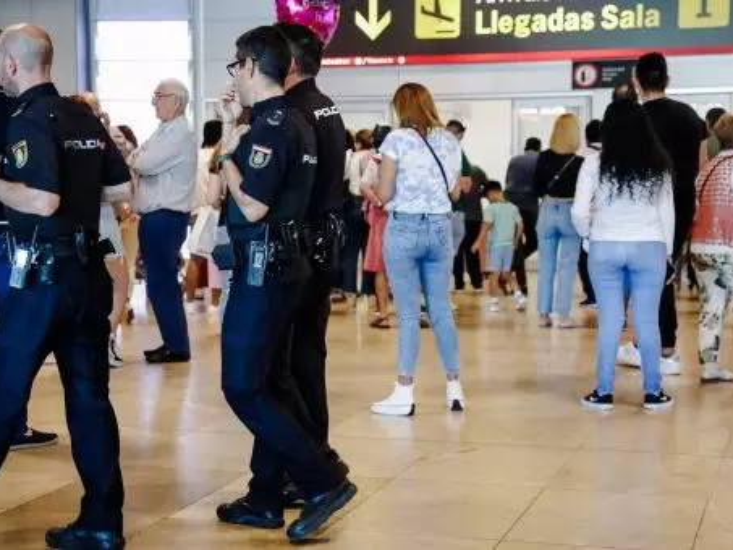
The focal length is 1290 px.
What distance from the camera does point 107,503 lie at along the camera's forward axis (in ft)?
13.1

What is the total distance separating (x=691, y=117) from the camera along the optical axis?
7.22m

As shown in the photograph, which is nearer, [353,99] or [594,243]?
[594,243]

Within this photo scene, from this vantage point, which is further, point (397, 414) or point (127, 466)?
point (397, 414)

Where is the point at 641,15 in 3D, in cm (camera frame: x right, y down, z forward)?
(320, -303, 1516)

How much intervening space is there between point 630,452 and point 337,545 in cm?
185

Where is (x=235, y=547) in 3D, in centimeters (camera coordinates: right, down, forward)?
(-42, 86, 407)

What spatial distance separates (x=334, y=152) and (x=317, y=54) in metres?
0.38

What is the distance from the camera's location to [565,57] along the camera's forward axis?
1576 cm

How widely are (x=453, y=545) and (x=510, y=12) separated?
1224 cm

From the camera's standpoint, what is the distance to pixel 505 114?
16.9 m

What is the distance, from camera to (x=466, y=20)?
15.7 metres

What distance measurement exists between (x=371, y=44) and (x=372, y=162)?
790 cm

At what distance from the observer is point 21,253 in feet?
12.5

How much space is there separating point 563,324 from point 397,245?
13.8 ft

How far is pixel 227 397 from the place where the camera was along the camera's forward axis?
4049mm

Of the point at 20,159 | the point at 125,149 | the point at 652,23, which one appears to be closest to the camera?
the point at 20,159

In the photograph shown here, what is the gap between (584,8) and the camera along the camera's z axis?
15313 mm

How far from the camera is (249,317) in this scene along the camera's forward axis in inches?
158

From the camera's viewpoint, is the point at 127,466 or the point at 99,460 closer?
the point at 99,460

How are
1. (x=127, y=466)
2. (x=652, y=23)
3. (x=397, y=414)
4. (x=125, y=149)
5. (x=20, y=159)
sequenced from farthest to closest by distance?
(x=652, y=23) → (x=125, y=149) → (x=397, y=414) → (x=127, y=466) → (x=20, y=159)

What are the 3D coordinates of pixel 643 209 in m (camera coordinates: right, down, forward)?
(1.34, -0.32, 6.32)

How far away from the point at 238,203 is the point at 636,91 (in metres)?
4.03
